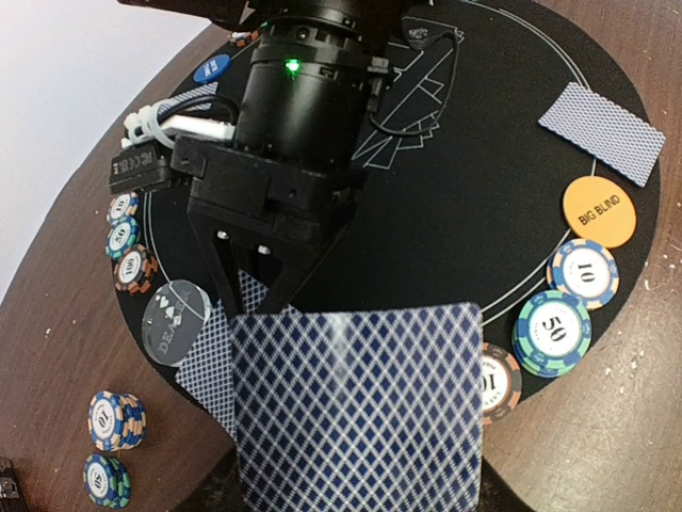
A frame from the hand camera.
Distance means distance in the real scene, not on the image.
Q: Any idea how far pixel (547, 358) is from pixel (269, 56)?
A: approximately 18.3 cm
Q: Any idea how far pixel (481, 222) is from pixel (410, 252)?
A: approximately 4.5 cm
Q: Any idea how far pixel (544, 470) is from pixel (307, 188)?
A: approximately 17.0 cm
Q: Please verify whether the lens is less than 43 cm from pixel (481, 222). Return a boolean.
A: true
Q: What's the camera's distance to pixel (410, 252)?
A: approximately 20.2 cm
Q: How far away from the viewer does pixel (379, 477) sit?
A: approximately 6.2 cm
